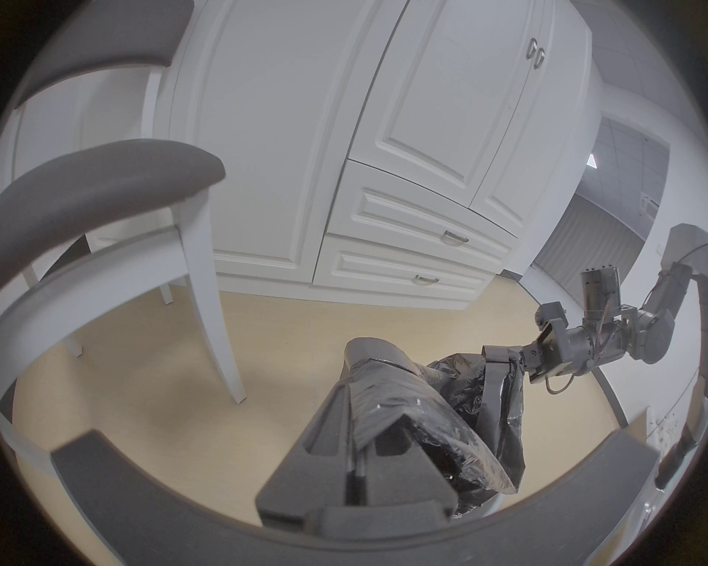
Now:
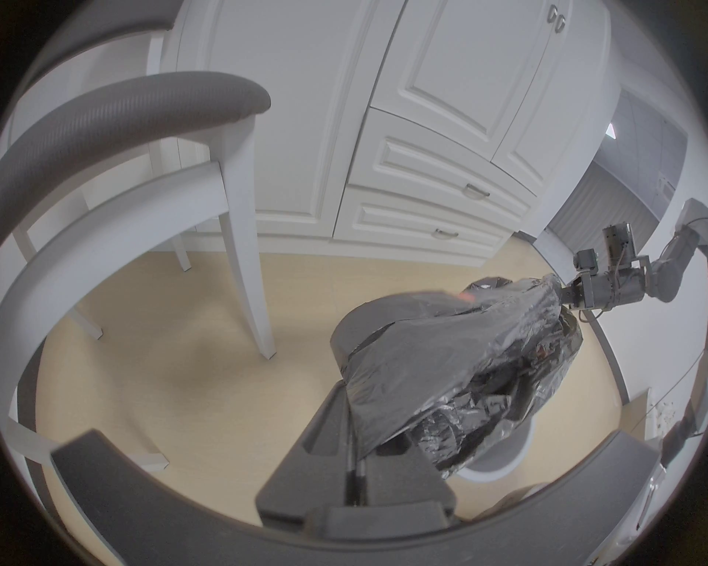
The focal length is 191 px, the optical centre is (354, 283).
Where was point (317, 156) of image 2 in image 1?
[297, 205]
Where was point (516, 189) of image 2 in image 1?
[495, 233]
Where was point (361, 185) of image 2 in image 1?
[339, 234]
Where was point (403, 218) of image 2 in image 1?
[382, 265]
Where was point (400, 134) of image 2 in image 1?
[377, 186]
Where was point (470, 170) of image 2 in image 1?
[448, 217]
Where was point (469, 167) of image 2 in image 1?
[447, 214]
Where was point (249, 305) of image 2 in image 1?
[214, 354]
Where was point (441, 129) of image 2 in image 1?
[418, 180]
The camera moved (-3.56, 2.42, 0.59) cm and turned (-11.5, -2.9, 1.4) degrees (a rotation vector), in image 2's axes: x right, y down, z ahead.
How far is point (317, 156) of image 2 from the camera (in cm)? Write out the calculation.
Same point in image 1: (297, 205)
Lens distortion: too large to triangulate
Depth by eye ≈ 37.3 cm
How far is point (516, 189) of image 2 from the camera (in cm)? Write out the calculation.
Same point in image 1: (495, 233)
Lens distortion: too large to triangulate
Depth by eye ≈ 50.6 cm
